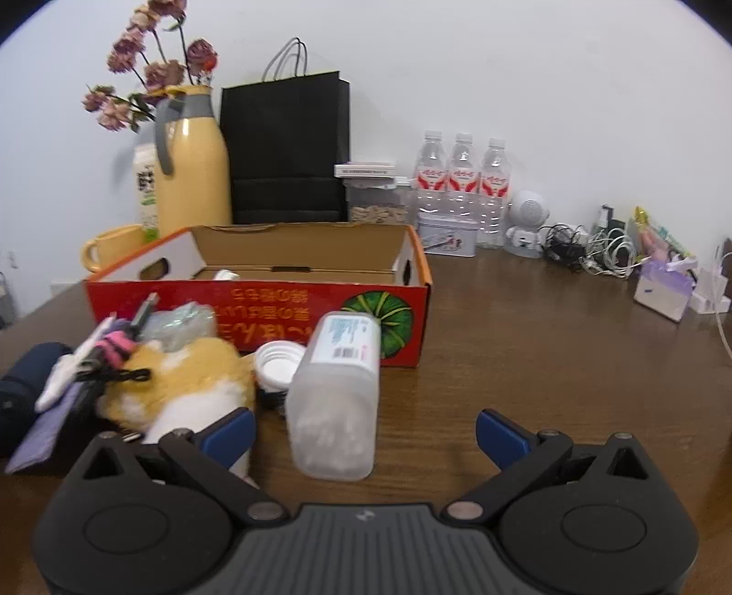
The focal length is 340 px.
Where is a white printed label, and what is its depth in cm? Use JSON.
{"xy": [347, 339], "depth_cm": 18.1}
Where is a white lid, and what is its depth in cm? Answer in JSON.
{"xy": [278, 360], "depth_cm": 21.9}
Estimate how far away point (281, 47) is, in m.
0.522
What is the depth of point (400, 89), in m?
0.554
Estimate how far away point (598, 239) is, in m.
0.569
